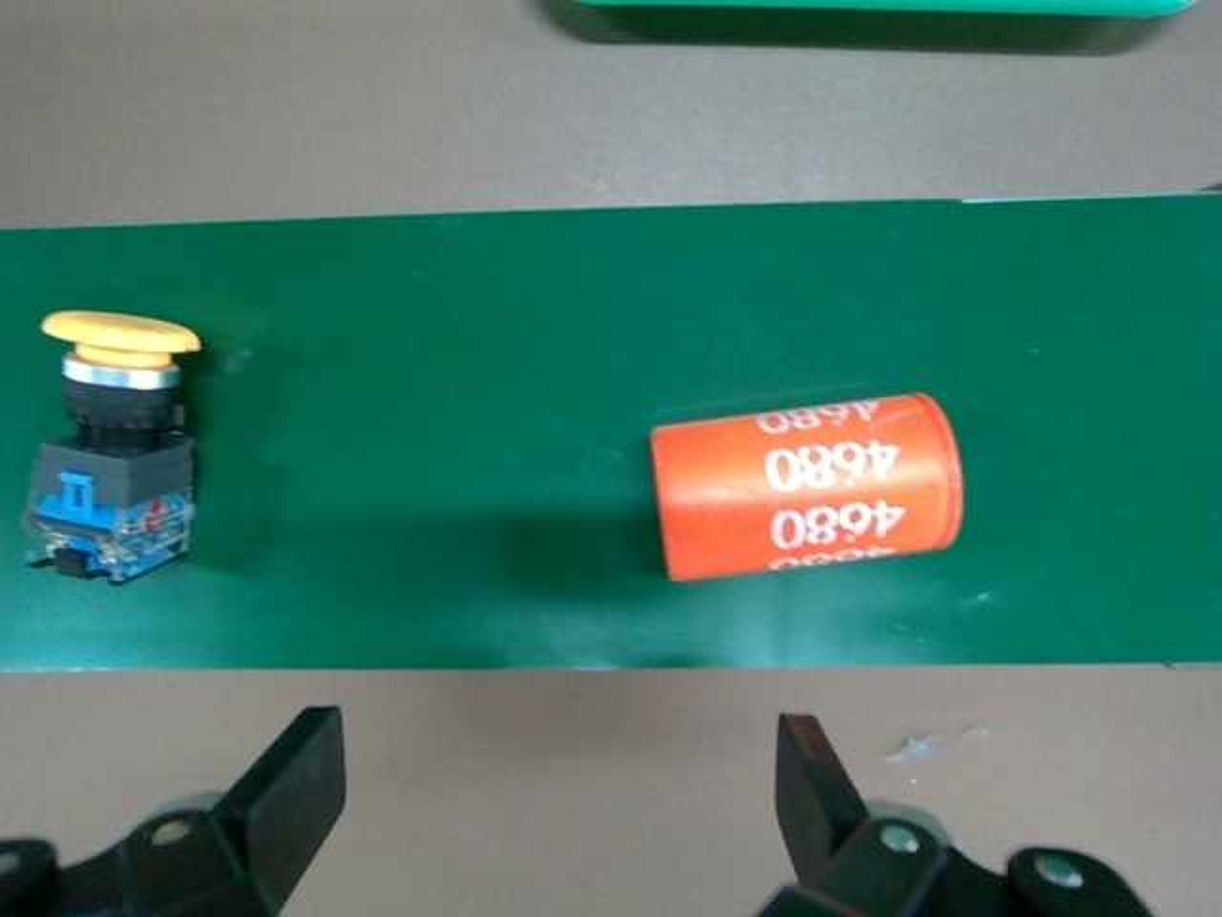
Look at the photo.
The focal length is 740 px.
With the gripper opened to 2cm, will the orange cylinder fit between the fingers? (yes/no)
No.
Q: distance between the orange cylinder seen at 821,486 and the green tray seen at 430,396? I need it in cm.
12.4
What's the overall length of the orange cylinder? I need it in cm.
8.5
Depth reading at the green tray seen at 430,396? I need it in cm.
23.8
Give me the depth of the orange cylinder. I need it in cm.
20.7
